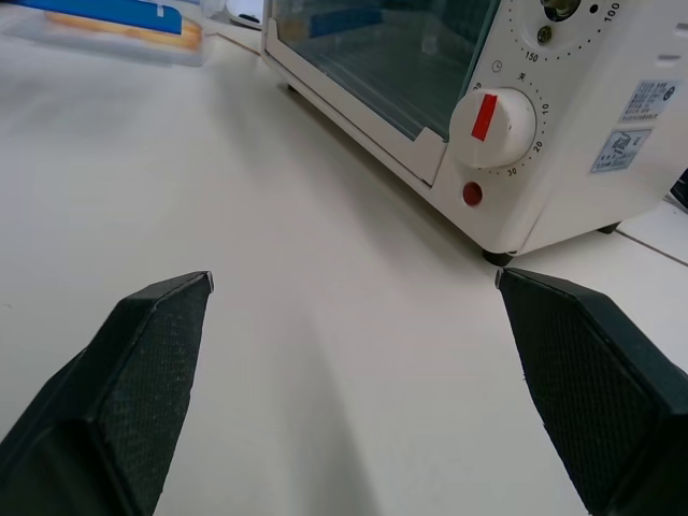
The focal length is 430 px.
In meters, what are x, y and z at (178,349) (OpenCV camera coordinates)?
(-0.031, 0.018, 0.081)

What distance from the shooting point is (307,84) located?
14.55 inches

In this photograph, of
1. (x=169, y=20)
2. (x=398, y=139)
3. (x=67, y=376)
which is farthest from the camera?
(x=169, y=20)

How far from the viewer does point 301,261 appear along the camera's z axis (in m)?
0.237

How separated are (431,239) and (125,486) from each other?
0.238 m

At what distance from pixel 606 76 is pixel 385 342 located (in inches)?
6.02

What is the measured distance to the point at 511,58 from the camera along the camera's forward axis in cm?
20.9

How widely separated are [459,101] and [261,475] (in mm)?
212

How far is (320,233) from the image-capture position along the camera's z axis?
26.2 centimetres

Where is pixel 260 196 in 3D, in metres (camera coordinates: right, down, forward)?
(-0.052, -0.040, 0.286)

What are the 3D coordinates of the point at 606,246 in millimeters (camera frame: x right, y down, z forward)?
(201, -7, 315)

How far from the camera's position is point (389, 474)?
0.147m

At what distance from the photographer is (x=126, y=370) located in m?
0.062

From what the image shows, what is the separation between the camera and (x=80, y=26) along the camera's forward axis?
0.409 metres

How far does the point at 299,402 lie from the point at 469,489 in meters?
0.068

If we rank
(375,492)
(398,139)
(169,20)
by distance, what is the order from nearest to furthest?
(375,492), (398,139), (169,20)

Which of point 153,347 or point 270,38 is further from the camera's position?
point 270,38

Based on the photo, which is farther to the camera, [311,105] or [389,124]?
[311,105]

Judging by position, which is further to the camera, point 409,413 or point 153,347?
point 409,413

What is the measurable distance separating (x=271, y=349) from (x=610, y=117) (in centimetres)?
19.7

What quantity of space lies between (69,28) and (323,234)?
36.5cm

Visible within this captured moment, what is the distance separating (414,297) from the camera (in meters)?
0.227

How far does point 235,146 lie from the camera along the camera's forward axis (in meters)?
0.338
